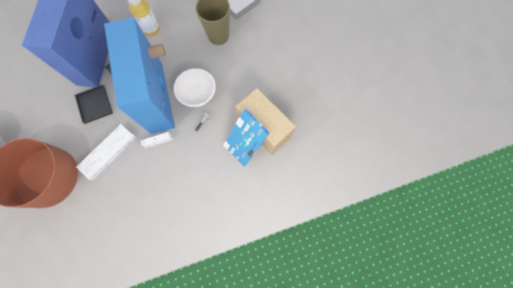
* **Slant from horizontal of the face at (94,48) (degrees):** 90
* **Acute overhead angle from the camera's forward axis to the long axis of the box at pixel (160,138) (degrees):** 71
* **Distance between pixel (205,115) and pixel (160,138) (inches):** 4
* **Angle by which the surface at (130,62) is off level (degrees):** 0
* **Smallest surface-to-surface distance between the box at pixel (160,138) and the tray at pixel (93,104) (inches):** 4
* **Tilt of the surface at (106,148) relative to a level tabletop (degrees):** 0
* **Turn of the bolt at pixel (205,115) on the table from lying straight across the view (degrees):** 59
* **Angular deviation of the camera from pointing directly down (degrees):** 15
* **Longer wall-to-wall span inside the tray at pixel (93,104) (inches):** 3
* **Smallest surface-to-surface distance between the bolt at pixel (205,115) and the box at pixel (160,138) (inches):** 2
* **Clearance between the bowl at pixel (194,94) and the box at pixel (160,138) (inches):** 3
